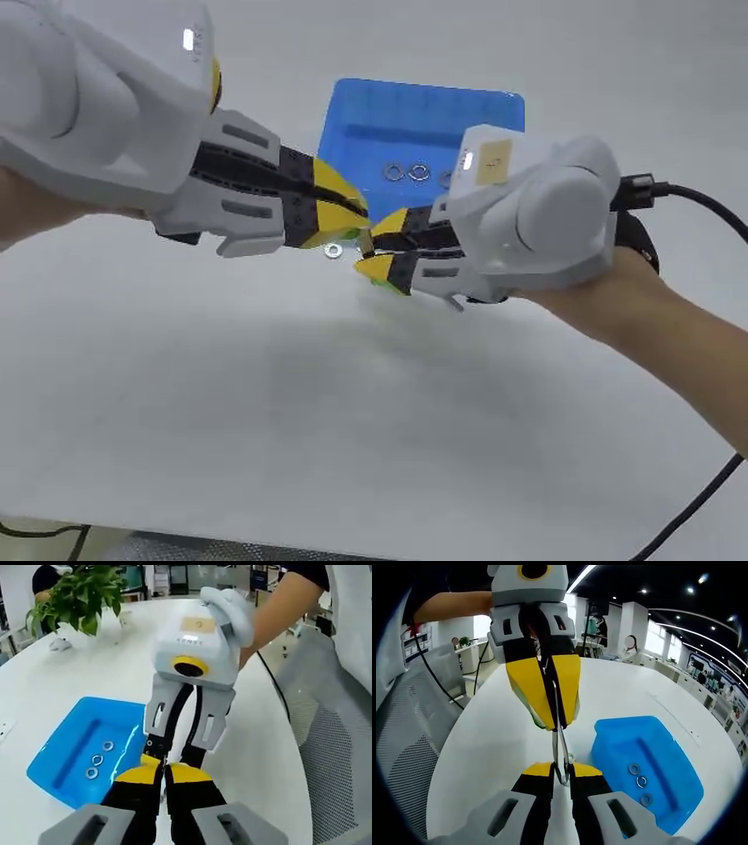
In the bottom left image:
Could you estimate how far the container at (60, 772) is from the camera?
7.6in.

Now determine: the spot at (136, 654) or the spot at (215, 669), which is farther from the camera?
The spot at (136, 654).

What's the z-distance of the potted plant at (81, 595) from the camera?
14.1in.

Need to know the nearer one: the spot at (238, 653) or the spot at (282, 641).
The spot at (238, 653).

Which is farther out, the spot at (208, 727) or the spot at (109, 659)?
The spot at (109, 659).

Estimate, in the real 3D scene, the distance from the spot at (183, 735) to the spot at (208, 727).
4.5in.

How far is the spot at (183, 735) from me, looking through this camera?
10.8in.

